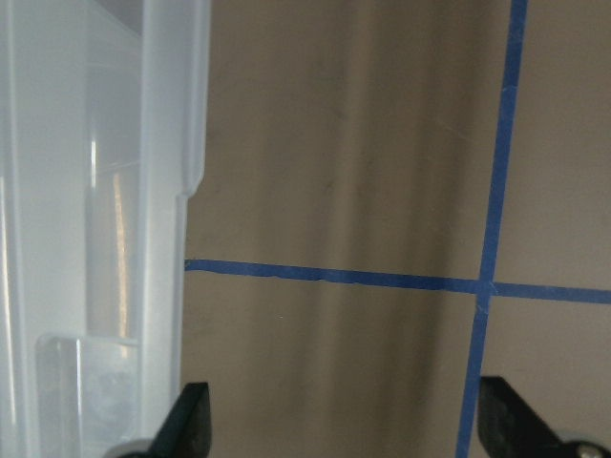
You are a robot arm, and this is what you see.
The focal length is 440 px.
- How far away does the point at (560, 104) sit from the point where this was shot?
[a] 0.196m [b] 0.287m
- b
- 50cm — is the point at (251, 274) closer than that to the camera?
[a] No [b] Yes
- b
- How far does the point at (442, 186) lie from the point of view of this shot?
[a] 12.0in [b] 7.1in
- a
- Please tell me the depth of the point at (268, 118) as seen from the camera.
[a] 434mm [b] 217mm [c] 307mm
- c
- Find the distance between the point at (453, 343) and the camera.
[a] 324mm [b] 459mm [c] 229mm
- a
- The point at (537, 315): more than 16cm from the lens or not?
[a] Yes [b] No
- a
